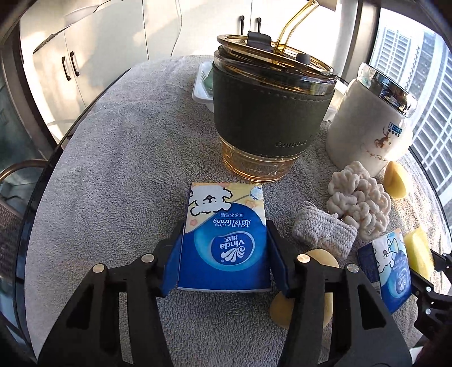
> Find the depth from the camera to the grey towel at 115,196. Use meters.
0.140 m.
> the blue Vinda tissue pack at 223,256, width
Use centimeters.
4.9 cm.
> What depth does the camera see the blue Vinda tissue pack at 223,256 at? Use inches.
3.6 in.
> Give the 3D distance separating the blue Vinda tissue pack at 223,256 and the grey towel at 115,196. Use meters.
0.115 m.
